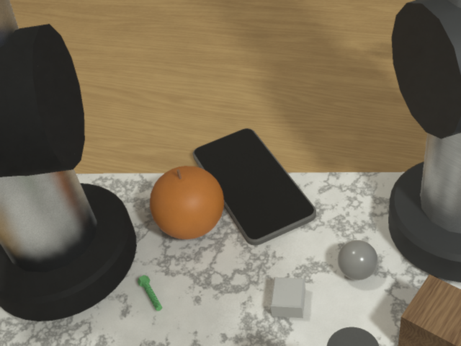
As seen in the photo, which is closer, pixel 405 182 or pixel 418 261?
pixel 418 261

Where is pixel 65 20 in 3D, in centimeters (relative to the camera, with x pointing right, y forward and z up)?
(-25.2, 93.8, 23.2)

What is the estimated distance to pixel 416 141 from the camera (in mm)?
645

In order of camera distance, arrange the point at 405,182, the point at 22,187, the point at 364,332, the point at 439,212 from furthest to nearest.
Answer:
the point at 405,182
the point at 439,212
the point at 22,187
the point at 364,332

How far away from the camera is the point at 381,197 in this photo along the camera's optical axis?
23.33 inches

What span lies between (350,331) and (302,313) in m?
0.15

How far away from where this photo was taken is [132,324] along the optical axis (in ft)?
1.74

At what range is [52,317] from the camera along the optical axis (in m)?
0.54

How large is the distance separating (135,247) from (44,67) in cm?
21.3

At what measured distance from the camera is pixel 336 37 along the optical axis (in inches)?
31.61

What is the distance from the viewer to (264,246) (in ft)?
1.87

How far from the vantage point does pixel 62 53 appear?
0.48m

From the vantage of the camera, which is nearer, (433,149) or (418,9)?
(418,9)

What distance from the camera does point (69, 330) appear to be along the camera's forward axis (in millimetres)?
534

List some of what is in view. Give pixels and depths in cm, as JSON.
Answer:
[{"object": "bolt", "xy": [150, 292], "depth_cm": 54.2}, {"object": "block", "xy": [288, 297], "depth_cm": 50.6}]

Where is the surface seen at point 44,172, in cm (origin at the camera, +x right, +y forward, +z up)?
(-14.0, 46.3, 0.0)

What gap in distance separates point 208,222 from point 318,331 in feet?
0.45

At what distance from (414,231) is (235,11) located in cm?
49.0
